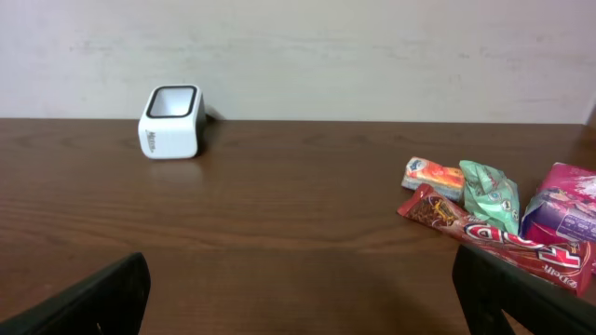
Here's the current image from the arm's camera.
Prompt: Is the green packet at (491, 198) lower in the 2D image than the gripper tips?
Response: no

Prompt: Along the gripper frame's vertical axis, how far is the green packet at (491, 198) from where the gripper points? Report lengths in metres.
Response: 0.10 metres down

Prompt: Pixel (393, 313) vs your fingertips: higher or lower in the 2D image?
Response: lower

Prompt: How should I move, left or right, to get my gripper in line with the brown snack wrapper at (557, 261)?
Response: right

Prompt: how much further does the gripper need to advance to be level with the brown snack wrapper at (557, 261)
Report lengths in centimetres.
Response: 13 centimetres

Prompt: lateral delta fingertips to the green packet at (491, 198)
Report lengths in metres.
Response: 0.22 metres right

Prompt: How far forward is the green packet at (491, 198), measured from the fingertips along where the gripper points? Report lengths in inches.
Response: 9 inches

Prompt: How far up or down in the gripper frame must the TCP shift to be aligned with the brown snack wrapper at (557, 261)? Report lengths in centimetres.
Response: 11 centimetres down

